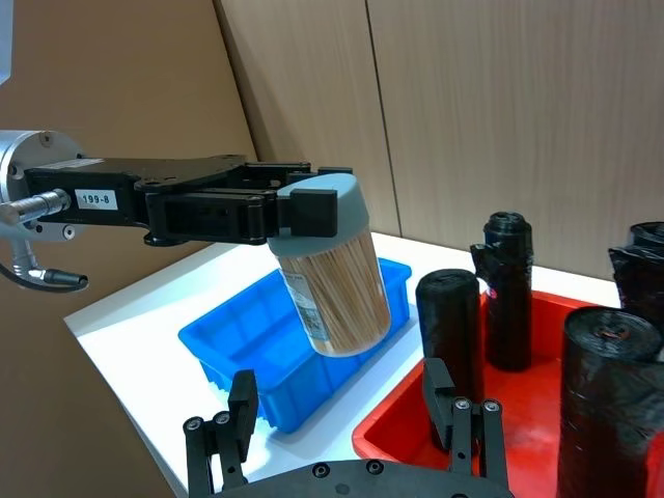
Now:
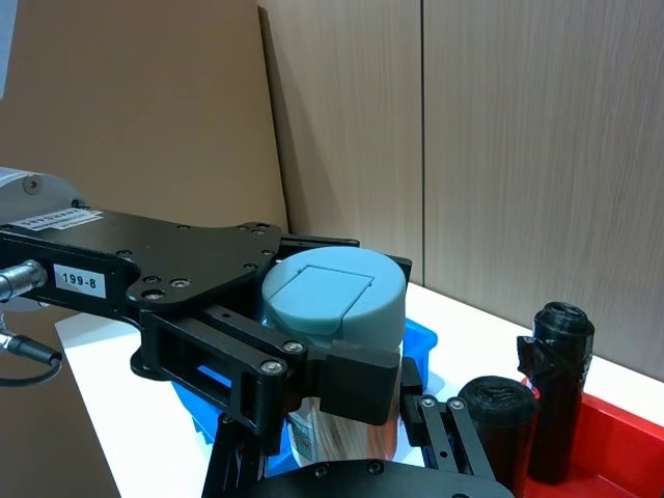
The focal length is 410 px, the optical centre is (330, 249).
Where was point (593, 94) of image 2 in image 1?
[520, 32]
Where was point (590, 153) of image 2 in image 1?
[525, 86]
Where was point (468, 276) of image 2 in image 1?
[439, 220]
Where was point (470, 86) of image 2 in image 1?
[415, 42]
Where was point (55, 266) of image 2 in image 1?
[76, 191]
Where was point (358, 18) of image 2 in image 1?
out of view
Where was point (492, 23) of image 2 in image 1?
out of view
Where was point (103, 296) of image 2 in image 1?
[115, 208]
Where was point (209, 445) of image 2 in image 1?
[221, 390]
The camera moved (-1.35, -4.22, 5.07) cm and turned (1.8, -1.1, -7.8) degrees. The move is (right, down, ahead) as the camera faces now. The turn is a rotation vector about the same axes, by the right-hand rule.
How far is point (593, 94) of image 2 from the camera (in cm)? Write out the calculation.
Same point in image 1: (520, 32)
Lens distortion: small
Without the rotation = (520, 32) rotated by (-1.8, 1.1, 7.8) degrees = (553, 74)
Parallax in x = 553 − 593 = -40 px
Pixels from centre = 553 − 330 = 223 px
Depth = (focal length × move right − pixels from centre × move ahead) ÷ parallax = (410 × (-1.35) − 223 × 5.07) ÷ (-40) = (-553.5 − 1130.61) ÷ (-40) = -1684.11 ÷ (-40) = 42.1 cm
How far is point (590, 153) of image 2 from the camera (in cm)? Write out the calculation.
Same point in image 1: (525, 86)
Lens distortion: small
Without the rotation = (525, 86) rotated by (-1.8, 1.1, 7.8) degrees = (552, 127)
Parallax in x = 552 − 590 = -38 px
Pixels from centre = 552 − 330 = 222 px
Depth = (focal length × move right − pixels from centre × move ahead) ÷ parallax = (410 × (-1.35) − 222 × 5.07) ÷ (-38) = (-553.5 − 1125.54) ÷ (-38) = -1679.04 ÷ (-38) = 44.2 cm
